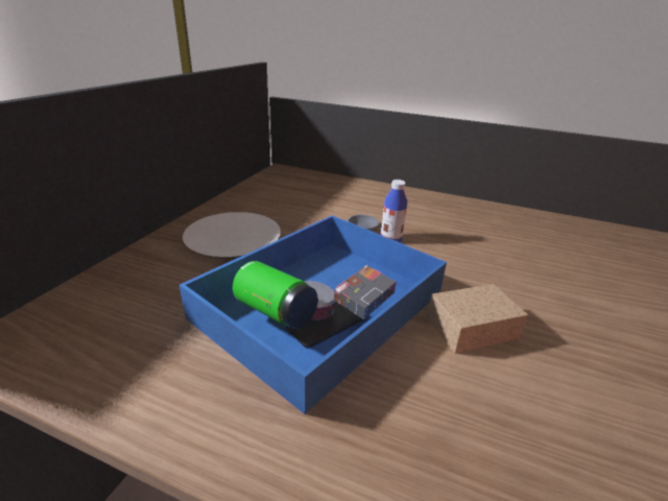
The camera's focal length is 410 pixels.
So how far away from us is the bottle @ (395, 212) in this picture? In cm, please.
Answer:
96.6
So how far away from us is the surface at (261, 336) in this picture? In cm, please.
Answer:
69.9
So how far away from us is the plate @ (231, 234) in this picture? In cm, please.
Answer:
101.0
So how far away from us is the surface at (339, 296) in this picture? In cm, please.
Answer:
70.8
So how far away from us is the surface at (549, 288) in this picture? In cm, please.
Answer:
86.8
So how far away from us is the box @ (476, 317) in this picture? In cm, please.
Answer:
68.4
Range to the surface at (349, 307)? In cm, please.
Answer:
70.3
